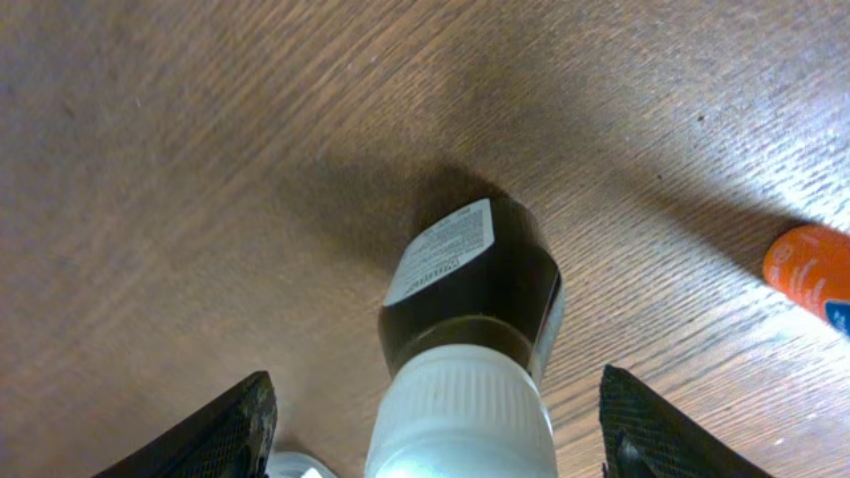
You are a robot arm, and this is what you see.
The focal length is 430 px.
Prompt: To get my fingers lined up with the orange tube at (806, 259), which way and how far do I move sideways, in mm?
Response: right: 126

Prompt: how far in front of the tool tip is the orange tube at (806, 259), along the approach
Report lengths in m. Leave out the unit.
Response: 0.053

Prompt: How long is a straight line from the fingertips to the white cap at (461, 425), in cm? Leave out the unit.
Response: 3.4

